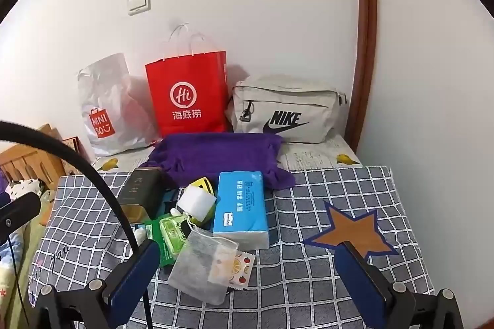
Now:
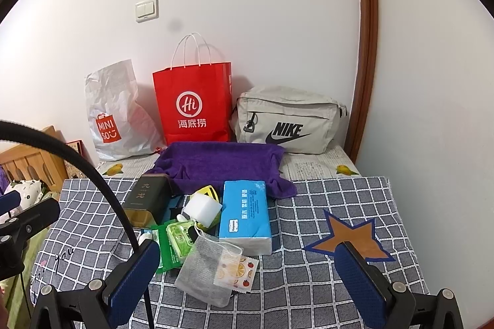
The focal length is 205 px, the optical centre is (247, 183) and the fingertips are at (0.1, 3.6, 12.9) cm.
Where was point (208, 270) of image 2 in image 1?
[202, 267]
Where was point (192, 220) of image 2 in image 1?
[185, 215]
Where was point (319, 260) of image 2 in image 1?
[318, 255]
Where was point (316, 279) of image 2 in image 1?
[316, 274]
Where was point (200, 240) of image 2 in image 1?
[193, 235]
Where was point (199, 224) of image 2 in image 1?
[193, 219]
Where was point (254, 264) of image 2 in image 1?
[251, 259]
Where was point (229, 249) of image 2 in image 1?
[224, 244]
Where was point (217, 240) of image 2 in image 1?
[211, 235]
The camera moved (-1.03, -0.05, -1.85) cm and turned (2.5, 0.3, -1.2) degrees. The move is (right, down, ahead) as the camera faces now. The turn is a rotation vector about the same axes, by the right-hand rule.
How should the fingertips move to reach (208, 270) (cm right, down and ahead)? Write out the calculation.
Same point in image 1: (202, 267)
Lens distortion: small
Corrected for the turn = (202, 267) rotated by (-2.5, -0.3, 1.2) degrees = (198, 277)
Disparity in x = 198 - 208 = -10 px
Pixels from centre = 198 - 247 = -49 px
Depth = (focal length * move right - pixels from centre * move ahead) / disparity = (205 * (-1.03) - (-49) * (-1.85)) / (-10) = (-211.15 - 90.65) / (-10) = -301.8 / (-10) = 30.2 cm
Right of the camera ≈ -6.3 cm
Down from the camera ≈ 14.0 cm
From the fingertips = (right, down, depth) - fingertips = (-6.3, 14.0, 30.2) - (0.1, 3.6, 12.9) = (-6.4, 10.4, 17.3) cm
Between the fingers? no
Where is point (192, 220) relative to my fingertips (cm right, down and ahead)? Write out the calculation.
Same point in image 1: (185, 215)
Lens distortion: small
Corrected for the turn = (185, 215) rotated by (-2.5, -0.3, 1.2) degrees = (183, 223)
Disparity in x = 183 - 192 = -9 px, too small to triangulate
Estimated depth ≈ 35.8 cm
Right of the camera ≈ -10.0 cm
Down from the camera ≈ 6.9 cm
From the fingertips = (right, down, depth) - fingertips = (-10.0, 6.9, 35.8) - (0.1, 3.6, 12.9) = (-10.1, 3.3, 22.9) cm
Between the fingers? no
